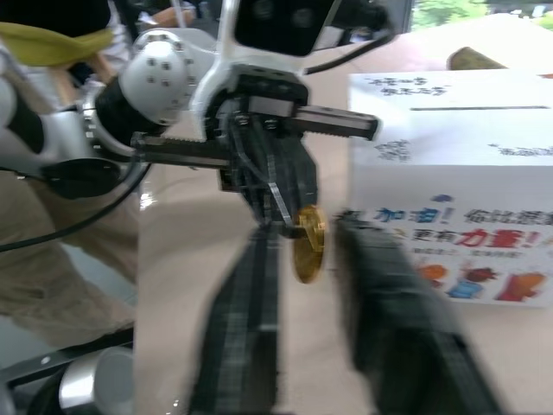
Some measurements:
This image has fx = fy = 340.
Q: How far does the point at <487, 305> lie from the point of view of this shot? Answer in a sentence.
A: The depth is 27.9 cm.
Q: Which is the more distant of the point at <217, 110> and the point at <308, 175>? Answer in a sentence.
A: The point at <217, 110>, it's more distant.
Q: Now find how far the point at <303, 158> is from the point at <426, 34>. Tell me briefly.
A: Roughly 61.6 cm in a straight line.
